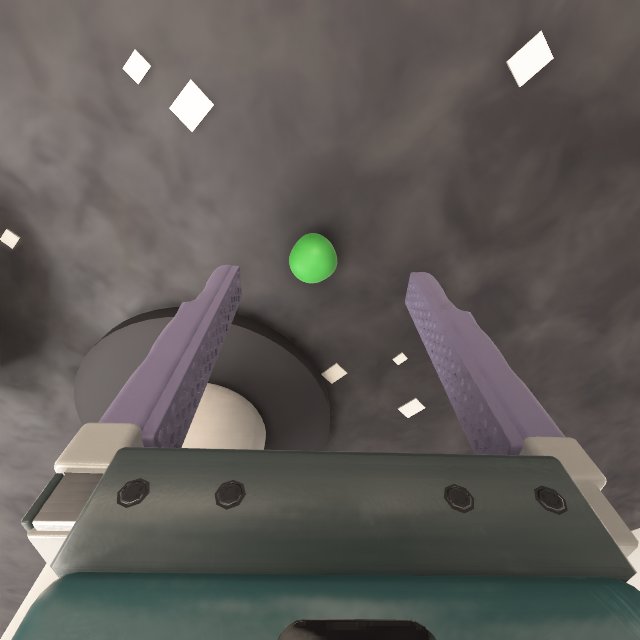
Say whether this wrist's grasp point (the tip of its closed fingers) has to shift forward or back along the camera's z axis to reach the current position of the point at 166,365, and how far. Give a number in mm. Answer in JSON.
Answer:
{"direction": "back", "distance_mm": 71}

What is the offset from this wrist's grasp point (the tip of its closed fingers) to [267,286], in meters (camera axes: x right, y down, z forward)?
(-0.035, -0.004, 0.048)

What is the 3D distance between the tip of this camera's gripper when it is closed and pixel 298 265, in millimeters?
25

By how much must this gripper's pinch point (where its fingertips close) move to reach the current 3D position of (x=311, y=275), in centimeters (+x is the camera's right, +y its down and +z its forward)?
(-0.7, -0.7, 1.9)

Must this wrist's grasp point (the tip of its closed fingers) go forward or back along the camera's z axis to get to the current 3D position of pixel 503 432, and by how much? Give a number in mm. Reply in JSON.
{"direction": "back", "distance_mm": 85}

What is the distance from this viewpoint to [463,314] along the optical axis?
0.129 meters

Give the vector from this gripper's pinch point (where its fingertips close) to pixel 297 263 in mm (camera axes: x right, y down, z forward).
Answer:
(-14, -13, 16)

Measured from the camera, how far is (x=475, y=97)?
0.165 m

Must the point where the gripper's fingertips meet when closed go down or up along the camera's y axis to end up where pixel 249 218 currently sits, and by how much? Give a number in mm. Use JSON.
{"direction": "up", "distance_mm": 40}

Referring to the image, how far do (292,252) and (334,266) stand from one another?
2.4 centimetres

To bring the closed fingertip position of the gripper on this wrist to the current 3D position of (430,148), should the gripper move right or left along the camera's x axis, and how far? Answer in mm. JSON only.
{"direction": "right", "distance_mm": 54}

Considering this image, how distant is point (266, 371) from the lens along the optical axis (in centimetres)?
23.0

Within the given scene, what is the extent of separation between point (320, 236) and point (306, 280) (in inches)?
0.99

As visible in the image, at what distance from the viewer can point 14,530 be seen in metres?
0.359

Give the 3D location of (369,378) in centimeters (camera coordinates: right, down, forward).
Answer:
(3.7, 4.3, 25.5)

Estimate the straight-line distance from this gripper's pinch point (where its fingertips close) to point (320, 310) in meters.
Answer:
0.059

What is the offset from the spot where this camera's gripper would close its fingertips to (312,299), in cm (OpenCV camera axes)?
(-0.7, 0.4, 5.3)

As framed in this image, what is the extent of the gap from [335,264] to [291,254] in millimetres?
25

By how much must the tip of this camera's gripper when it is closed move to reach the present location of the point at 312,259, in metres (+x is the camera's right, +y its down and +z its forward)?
(-0.006, -0.015, 0.014)

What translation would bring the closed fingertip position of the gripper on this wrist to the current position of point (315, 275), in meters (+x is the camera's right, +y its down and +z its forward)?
(-0.005, -0.007, 0.019)
